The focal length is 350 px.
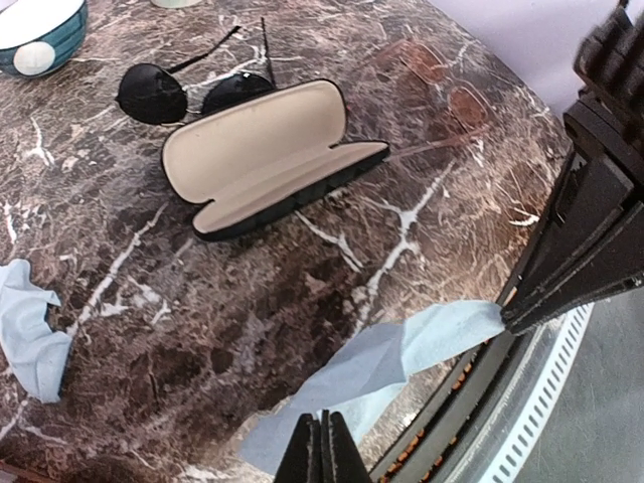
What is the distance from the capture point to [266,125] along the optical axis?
254mm

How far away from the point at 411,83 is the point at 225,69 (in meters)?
0.212

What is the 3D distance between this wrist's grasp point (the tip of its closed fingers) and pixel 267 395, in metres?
0.130

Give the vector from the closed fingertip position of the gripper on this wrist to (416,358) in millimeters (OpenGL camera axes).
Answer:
(39, 7, -38)

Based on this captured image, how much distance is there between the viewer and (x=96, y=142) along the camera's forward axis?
0.799ft

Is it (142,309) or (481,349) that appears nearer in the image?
(142,309)

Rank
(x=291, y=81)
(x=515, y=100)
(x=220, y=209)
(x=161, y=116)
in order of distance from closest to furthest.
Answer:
1. (x=220, y=209)
2. (x=161, y=116)
3. (x=291, y=81)
4. (x=515, y=100)

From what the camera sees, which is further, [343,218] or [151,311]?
[343,218]

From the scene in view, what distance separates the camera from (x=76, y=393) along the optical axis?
0.176m

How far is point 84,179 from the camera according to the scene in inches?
9.05

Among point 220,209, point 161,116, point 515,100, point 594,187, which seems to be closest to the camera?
point 594,187

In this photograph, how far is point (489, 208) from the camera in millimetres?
323

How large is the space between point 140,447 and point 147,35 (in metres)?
0.387

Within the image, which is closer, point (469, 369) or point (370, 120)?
point (469, 369)

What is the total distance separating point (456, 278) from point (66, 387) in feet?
1.026

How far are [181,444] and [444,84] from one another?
1.513ft

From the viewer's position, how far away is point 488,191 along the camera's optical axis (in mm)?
332

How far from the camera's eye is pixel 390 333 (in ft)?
0.451

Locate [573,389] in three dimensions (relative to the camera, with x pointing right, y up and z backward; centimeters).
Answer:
(27.0, -15.3, -26.7)

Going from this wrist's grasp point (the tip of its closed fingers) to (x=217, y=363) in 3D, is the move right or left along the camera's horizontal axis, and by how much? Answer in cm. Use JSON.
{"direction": "left", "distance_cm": 6.5}

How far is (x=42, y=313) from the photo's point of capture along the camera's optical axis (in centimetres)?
17.6

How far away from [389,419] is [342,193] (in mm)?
180

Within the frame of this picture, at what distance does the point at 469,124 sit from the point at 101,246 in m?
0.397

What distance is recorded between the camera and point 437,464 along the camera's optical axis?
0.722 feet

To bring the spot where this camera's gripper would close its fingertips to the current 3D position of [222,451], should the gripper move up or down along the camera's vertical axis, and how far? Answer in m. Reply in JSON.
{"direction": "down", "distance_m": 0.079}

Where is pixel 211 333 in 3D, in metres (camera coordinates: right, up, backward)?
(-0.067, -0.060, -0.216)

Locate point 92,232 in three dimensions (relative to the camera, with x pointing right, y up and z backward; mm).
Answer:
(-162, 7, -218)
